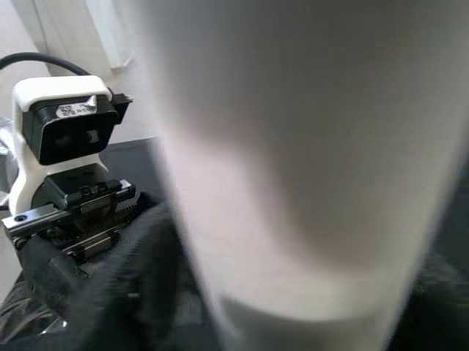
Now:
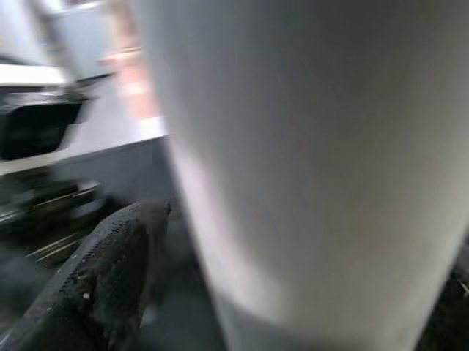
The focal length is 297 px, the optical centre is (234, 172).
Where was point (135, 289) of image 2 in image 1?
on the gripper
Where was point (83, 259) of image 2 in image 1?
on the gripper
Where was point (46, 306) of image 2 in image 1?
on the gripper
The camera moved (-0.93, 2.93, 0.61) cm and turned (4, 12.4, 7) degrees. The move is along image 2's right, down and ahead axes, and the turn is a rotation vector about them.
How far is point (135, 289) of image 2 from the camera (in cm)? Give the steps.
Match in image 1: it moves with the camera, so can't triangulate
Depth ≈ 7.0 cm
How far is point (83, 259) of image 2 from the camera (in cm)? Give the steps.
Match in image 1: it moves with the camera, so can't triangulate
Depth ≈ 6.2 cm
